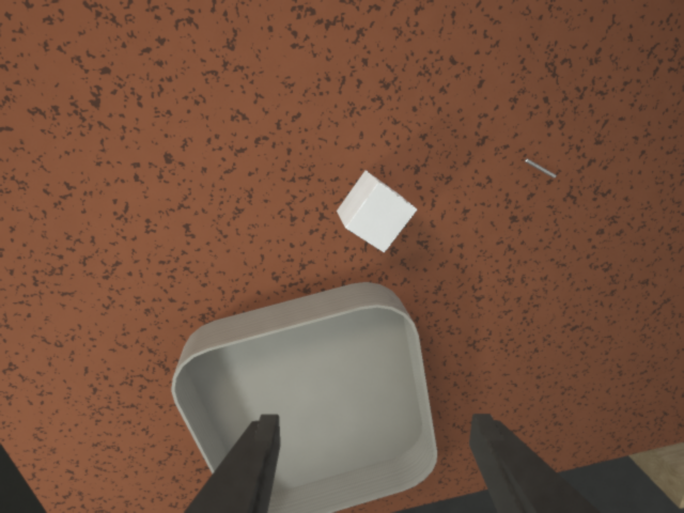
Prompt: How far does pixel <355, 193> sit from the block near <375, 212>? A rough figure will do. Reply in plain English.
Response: About 32 mm.

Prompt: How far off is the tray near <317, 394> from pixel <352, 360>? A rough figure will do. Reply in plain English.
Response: Just about 52 mm.

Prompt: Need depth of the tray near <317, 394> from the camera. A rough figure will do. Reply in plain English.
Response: Roughly 400 mm from the viewpoint.

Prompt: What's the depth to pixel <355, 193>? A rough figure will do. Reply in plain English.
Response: Maybe 310 mm.

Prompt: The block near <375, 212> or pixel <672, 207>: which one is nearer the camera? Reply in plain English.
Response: The block near <375, 212> is in front.

